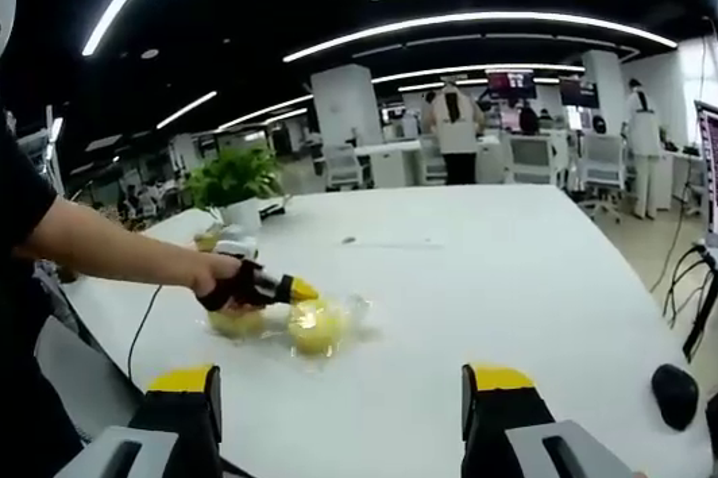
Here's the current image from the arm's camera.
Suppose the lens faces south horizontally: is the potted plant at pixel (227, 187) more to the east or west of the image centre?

east

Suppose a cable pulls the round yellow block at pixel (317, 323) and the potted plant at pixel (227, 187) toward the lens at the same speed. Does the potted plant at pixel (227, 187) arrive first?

no

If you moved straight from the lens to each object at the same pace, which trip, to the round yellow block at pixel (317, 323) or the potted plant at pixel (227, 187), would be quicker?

the round yellow block

